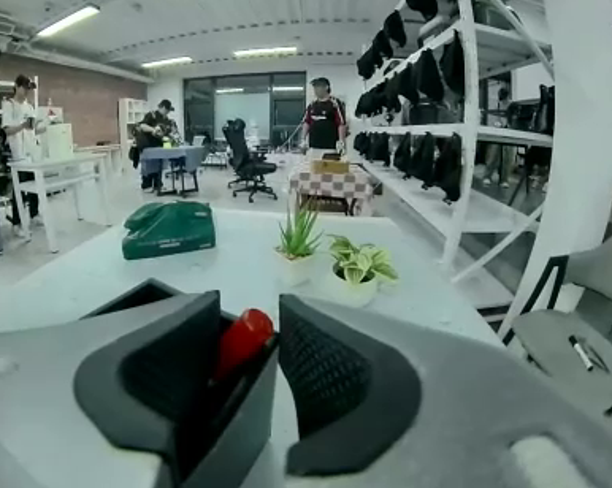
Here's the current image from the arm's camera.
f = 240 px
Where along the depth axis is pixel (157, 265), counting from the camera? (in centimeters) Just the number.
33

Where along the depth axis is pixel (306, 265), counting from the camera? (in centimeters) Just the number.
33

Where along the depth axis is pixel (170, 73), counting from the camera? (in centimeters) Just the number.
352

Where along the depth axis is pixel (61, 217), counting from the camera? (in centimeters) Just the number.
193

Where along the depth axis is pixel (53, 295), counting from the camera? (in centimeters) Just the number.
22

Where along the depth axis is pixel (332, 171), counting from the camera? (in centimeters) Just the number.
180

